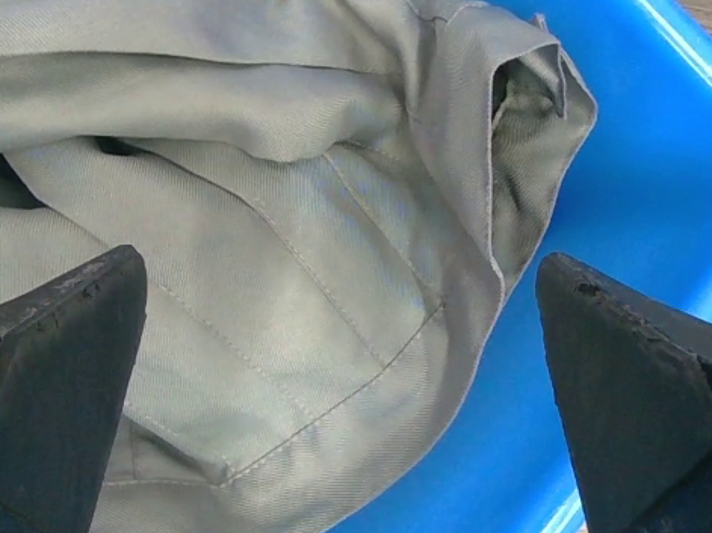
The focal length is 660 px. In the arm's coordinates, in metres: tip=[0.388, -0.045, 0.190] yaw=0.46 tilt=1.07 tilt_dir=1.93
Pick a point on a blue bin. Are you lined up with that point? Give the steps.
Blue bin: at (677, 213)
Spot straight below the gripper: (298, 286)
Gap right in the image ≈ 0.141 m
Gap up in the image ≈ 0.028 m
Image right, in the arm's axes = (cos(yaw), sin(yaw)) = (cos(0.46), sin(0.46)) = (0.896, 0.444)
Image up, in the arm's axes = (-sin(yaw), cos(yaw)) = (-0.444, 0.896)
Move = gap right × image right + gap up × image up = 0.141 × (0.896, 0.444) + 0.028 × (-0.444, 0.896) = (0.114, 0.088) m
Goal = tip + move = (0.388, -0.045) + (0.114, 0.088) = (0.502, 0.043) m
Length of the move = √(0.114² + 0.088²) = 0.144 m
Lined up (within 0.02 m)? 0.144 ≥ 0.02, so no
